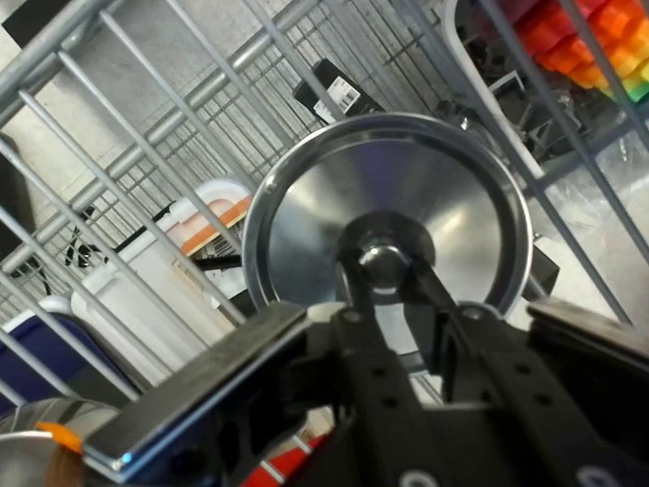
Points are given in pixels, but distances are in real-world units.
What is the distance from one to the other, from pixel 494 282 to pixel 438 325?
2.60 inches

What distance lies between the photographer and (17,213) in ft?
2.910

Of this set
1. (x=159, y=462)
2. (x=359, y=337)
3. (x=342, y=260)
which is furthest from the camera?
(x=342, y=260)

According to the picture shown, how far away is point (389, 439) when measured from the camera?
0.075 m

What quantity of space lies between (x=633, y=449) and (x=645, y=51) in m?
0.504

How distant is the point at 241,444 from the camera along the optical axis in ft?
0.324

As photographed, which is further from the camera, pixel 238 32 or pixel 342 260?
pixel 238 32

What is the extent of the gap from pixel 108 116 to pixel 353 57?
0.427 m

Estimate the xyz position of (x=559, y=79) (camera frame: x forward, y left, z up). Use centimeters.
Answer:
(57.6, -26.6, 18.6)

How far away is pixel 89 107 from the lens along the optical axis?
2.735 ft

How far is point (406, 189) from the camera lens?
0.181m

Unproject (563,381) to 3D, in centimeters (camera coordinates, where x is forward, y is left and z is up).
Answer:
(11.7, -5.5, -3.2)

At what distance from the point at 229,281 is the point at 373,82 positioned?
1.256 ft

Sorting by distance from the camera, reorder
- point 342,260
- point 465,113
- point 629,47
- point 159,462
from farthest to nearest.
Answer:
point 465,113 > point 629,47 > point 342,260 > point 159,462

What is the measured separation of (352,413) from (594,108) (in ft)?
2.066

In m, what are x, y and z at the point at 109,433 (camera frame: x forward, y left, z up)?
(0.081, 0.036, -0.032)

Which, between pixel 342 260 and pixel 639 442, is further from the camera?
pixel 342 260

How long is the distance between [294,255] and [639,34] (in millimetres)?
467

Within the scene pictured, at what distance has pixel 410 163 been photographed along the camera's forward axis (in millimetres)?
180

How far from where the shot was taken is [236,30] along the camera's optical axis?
769mm

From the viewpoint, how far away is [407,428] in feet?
0.255

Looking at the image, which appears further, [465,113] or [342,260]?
[465,113]

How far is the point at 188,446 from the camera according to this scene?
0.276 feet
